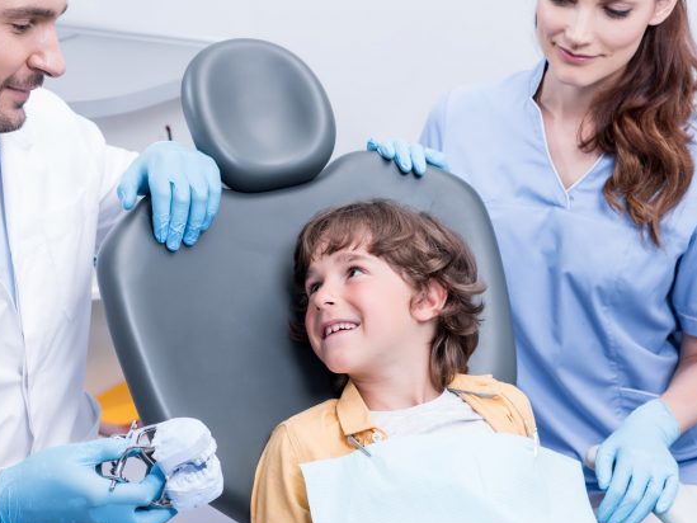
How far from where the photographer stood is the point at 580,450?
1649mm

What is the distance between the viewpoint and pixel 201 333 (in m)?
1.33

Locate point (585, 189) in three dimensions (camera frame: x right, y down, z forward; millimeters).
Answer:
(308, -93, 1605)

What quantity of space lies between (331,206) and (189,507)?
1.49 feet

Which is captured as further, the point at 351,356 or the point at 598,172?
the point at 598,172

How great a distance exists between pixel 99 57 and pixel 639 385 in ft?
4.64

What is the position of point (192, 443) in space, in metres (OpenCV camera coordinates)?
(-0.14, 0.16, 1.10)

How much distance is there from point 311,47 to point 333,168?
3.33 ft

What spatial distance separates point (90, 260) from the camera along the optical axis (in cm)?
146

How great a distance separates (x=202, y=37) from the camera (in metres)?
2.61

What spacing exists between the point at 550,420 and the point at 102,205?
0.66m

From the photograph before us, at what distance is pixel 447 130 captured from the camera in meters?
1.71

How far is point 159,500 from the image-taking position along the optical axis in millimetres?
1158

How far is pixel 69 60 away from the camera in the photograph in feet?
8.35

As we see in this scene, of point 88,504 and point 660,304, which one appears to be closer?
point 88,504

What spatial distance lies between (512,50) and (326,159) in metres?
0.85

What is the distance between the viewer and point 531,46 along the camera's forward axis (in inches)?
86.9

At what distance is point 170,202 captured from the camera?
4.38 ft

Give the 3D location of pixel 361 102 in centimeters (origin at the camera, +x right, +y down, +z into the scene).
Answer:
(2, -32, 244)

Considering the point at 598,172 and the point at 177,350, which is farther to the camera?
the point at 598,172

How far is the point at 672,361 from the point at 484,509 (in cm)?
51
